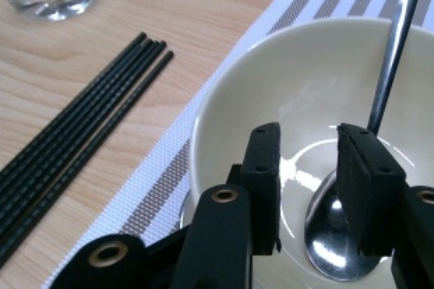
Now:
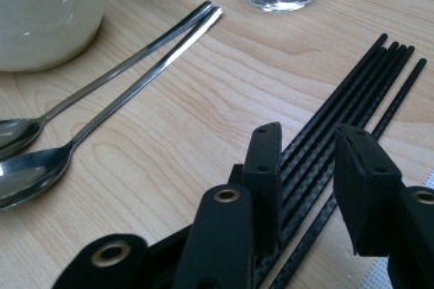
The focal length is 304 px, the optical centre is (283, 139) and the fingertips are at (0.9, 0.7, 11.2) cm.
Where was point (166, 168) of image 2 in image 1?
out of view
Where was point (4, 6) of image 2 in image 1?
out of view
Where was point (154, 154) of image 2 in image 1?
out of view
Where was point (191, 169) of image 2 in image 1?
out of view
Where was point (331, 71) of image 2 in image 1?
[90, 72]
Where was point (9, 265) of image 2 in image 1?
out of view
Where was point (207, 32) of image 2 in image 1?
out of view
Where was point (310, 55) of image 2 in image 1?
[74, 59]
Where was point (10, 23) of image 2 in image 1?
out of view
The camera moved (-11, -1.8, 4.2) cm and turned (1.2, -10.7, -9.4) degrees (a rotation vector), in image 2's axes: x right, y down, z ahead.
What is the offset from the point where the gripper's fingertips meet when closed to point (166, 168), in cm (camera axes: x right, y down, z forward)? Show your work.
In image 1: out of view, so can't triangulate
Depth by eye ~ 15.3 cm
Right of the camera = (x - centre x) * depth / focal length = (166 - 283) * 15.3 / 304 = -5.9 cm
Down from the camera = (y - centre y) * depth / focal length = (168 - 139) * 15.3 / 304 = 1.5 cm
Offset = (right, down, depth) - fingertips = (-5.9, 1.5, 15.3) - (0.9, 0.7, 11.2) = (-6.8, 0.8, 4.1) cm
Between the fingers? no
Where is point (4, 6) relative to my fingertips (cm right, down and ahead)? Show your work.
In image 1: out of view, so can't triangulate
Depth by eye ~ 15.0 cm
Right of the camera = (x - centre x) * depth / focal length = (4 - 283) * 15.0 / 304 = -13.8 cm
Down from the camera = (y - centre y) * depth / focal length = (6 - 139) * 15.0 / 304 = -6.6 cm
Offset = (right, down, depth) - fingertips = (-13.8, -6.6, 15.0) - (0.9, 0.7, 11.2) = (-14.7, -7.3, 3.8) cm
Between the fingers? no
